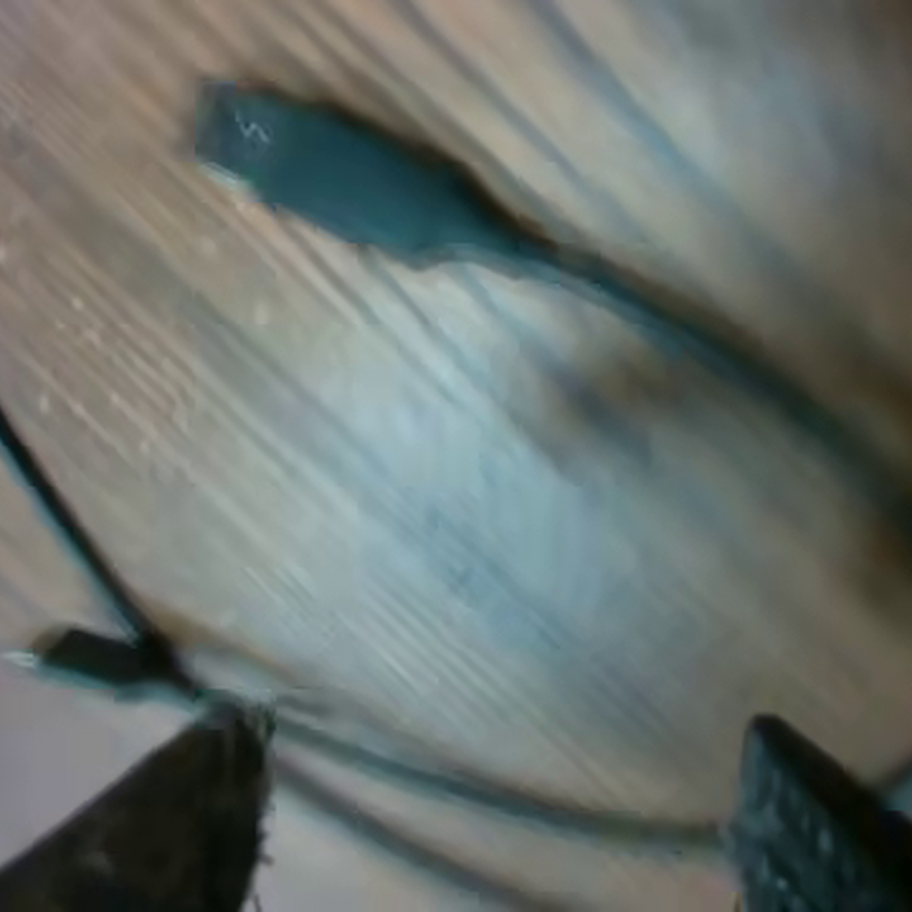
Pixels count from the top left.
The distance between the lens and the plug at [343, 173] is 4.4 inches.
As shown by the wrist cam, the gripper reaches the plug at [343, 173] in aim by moving up.
The lateral offset of the plug at [343, 173] from the gripper fingertips is 0.9 inches left.
